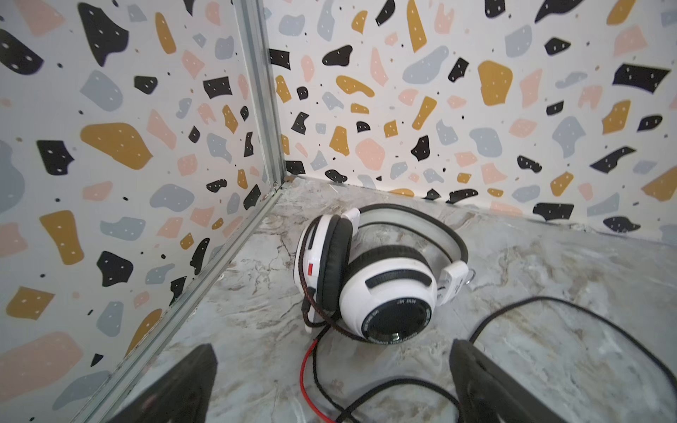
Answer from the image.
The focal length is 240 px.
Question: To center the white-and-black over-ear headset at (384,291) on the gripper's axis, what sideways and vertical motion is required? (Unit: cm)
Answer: right 4.6 centimeters, then down 5.5 centimeters

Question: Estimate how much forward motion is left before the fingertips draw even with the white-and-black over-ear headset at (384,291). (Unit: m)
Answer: 0.097 meters

